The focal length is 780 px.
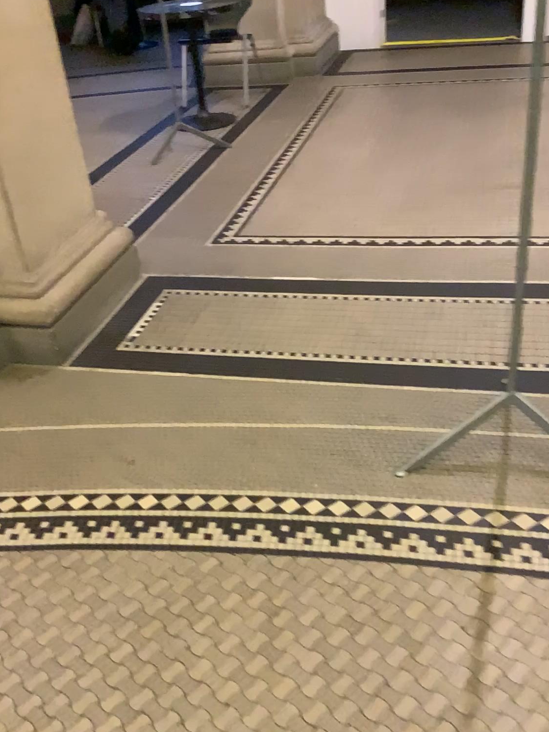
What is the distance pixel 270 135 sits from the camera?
4.94 m

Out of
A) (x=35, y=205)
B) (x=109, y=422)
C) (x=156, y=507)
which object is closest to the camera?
(x=156, y=507)

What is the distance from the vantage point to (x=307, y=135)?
4861mm

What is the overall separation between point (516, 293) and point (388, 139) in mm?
2125

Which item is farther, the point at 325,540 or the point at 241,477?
the point at 241,477

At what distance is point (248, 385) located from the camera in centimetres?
243

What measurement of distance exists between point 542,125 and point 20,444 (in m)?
3.68

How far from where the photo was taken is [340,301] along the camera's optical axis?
2.89 m

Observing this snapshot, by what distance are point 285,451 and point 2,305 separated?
1.11 meters

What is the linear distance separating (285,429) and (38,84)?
4.61 ft

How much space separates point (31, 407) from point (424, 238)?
1.76 m

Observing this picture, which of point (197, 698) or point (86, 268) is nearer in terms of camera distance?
point (197, 698)

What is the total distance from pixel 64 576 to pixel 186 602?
0.31m

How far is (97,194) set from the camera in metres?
4.14

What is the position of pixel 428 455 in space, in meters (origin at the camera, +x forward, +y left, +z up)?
(2.04, -0.40, -0.24)

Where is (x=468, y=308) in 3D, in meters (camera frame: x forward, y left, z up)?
(2.74, -0.68, 0.20)

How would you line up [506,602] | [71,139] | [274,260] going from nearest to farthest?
1. [506,602]
2. [71,139]
3. [274,260]

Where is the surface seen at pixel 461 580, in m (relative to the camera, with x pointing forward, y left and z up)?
(1.67, -0.41, -0.47)

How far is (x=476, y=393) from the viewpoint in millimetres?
2270

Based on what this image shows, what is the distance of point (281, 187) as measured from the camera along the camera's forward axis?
4.05 meters

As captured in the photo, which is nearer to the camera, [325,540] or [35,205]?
[325,540]

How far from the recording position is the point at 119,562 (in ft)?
5.98

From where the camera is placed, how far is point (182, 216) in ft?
12.4
